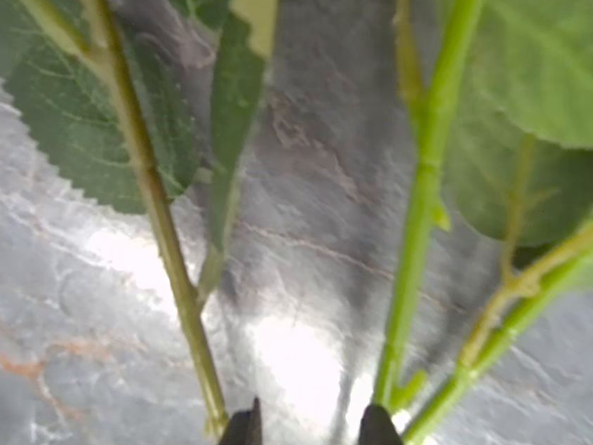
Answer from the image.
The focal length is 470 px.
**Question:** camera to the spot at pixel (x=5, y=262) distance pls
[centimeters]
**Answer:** ~10.6 centimeters

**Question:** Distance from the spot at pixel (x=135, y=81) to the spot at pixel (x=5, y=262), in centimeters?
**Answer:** ~5.0 centimeters

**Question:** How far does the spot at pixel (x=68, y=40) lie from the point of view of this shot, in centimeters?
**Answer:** ~8.3 centimeters

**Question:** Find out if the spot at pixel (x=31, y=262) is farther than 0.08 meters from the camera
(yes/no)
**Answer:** yes

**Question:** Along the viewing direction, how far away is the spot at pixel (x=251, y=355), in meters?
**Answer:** ~0.118 meters

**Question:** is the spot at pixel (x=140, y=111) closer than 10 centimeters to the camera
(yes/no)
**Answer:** yes

